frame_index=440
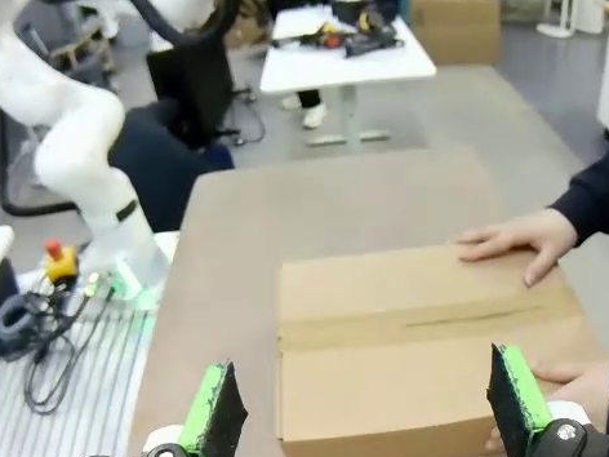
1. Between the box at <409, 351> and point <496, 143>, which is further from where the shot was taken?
point <496, 143>
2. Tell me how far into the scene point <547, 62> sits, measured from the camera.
about 12.3 feet
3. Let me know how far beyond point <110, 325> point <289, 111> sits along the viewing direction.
about 7.9 feet
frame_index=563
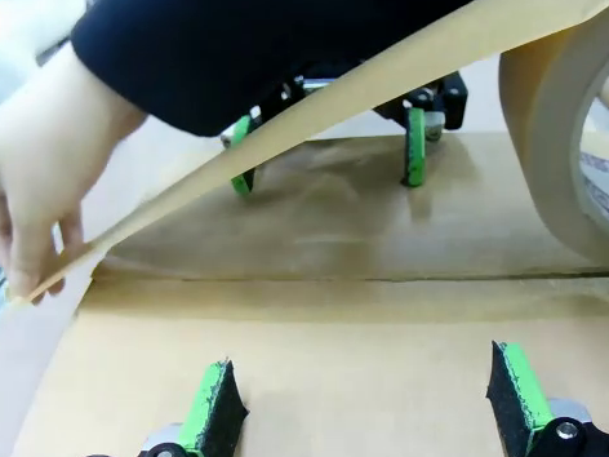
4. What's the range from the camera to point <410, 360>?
about 0.5 feet
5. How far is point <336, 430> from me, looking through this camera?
about 0.5 feet
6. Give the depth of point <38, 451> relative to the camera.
about 0.4 feet
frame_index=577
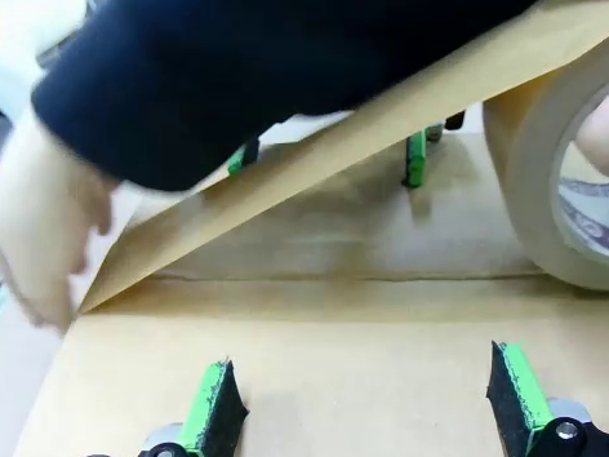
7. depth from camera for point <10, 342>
about 1.1 feet
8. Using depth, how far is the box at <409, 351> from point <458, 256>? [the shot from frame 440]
about 0.5 feet
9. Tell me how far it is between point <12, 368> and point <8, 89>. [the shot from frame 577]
about 1.3 feet
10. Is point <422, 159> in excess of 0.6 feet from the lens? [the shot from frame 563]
yep
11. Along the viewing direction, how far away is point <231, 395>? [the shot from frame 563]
about 0.4 feet
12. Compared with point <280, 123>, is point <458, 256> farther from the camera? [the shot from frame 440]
nope
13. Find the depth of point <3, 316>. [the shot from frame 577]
about 1.2 feet
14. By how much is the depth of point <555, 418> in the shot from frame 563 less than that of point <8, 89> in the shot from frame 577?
1.4 feet
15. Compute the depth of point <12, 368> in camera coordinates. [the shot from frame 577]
about 1.1 feet
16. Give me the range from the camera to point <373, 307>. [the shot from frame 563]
about 0.6 feet
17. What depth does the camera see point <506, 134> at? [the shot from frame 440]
about 9.0 feet
